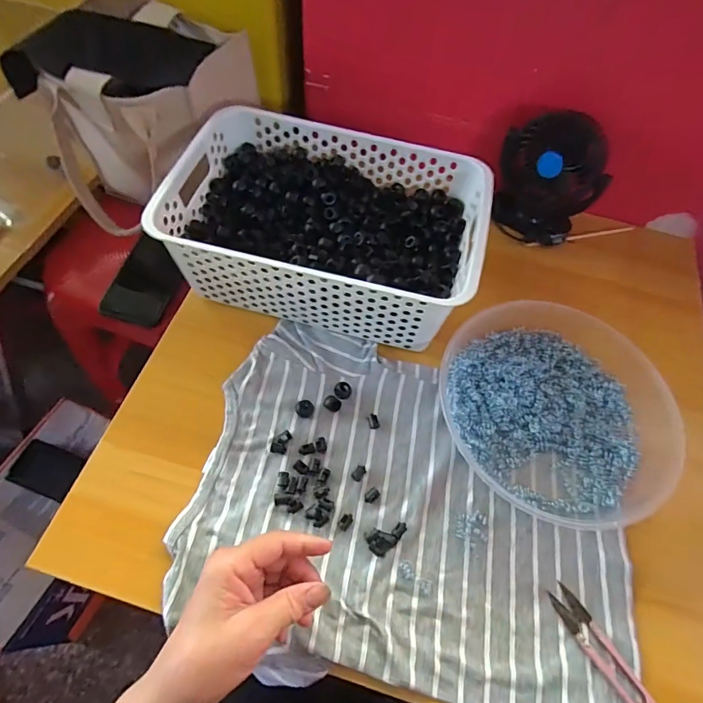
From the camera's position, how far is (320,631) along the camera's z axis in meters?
0.342

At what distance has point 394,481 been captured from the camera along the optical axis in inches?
15.95

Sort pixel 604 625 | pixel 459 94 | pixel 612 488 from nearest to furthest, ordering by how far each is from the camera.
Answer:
pixel 604 625 → pixel 612 488 → pixel 459 94

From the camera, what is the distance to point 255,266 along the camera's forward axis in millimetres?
394

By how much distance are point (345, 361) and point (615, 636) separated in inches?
13.06

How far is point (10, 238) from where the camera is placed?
1.906 ft

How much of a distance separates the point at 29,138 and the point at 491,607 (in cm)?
71.7

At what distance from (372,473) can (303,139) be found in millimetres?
376

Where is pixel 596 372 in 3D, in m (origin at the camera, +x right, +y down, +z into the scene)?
(0.262, 0.023, 0.464)

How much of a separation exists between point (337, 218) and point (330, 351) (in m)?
0.147

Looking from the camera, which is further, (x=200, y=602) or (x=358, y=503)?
(x=358, y=503)

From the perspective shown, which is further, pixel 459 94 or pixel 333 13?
pixel 459 94

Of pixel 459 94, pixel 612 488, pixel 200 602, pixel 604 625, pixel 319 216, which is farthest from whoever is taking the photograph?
pixel 459 94

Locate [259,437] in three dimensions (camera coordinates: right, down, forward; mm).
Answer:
(-89, 83, 418)

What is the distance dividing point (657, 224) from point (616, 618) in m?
0.497

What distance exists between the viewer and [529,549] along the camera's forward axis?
1.262 feet

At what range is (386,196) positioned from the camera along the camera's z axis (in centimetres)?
51.5

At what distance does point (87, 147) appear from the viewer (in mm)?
600

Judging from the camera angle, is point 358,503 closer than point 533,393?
Yes

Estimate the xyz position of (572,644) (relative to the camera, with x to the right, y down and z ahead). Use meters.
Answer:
(0.179, 0.237, 0.351)

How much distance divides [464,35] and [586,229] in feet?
0.997

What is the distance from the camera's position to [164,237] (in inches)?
15.90

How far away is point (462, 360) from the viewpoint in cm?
45.1
